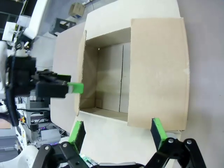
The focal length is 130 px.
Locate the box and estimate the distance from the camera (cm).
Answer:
(109, 80), 46.8 cm

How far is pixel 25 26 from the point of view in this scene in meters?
3.36

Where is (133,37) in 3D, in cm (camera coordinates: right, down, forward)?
(4.5, -10.9, 26.3)

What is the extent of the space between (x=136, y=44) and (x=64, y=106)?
55.7 centimetres

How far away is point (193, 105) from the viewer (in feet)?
0.97

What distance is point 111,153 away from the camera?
299 mm

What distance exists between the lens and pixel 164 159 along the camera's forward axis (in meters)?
0.07

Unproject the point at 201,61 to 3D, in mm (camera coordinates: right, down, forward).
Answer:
(244, -69, 282)

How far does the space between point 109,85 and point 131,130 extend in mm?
213

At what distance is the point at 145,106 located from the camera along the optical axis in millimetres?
248

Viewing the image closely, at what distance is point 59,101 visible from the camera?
2.291 ft

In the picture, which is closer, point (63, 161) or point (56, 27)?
point (63, 161)

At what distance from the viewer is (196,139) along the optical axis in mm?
280

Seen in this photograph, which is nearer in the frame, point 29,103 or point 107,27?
point 107,27

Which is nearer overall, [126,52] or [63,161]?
[63,161]

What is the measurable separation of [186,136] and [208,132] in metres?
0.07

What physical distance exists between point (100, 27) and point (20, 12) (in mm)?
6140

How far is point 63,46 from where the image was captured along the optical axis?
0.70m
